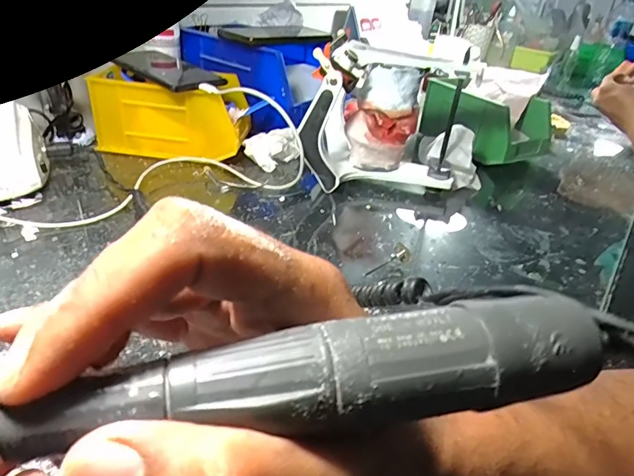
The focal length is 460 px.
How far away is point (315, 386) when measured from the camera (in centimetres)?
10.2

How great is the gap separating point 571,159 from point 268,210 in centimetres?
52.9

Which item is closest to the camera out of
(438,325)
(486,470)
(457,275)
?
(438,325)

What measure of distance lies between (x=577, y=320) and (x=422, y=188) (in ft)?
1.466

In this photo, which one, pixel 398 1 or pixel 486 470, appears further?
pixel 398 1

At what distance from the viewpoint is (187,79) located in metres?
0.693

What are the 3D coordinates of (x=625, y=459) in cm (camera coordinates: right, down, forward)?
(12.5, 9.0, 18.7)

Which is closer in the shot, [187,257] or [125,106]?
[187,257]

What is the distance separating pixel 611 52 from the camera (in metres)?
1.348

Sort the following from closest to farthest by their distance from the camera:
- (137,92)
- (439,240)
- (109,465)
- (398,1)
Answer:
1. (109,465)
2. (439,240)
3. (137,92)
4. (398,1)

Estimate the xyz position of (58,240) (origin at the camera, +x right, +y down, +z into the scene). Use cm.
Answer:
(-21.9, 0.3, 38.9)

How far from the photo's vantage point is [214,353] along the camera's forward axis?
10.6 centimetres

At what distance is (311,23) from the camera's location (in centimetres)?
99.1

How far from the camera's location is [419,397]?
10.7 centimetres

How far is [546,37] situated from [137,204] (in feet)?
4.800

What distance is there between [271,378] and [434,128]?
0.656 m

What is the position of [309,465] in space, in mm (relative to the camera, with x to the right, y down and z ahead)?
(-2, 50, 101)

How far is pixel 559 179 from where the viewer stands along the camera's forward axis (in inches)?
25.83

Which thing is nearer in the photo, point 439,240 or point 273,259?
point 273,259

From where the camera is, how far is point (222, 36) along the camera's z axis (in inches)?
24.34

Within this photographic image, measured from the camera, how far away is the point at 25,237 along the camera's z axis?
0.385 m

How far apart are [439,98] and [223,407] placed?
67.5cm

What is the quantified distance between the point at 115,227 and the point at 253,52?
0.315 metres
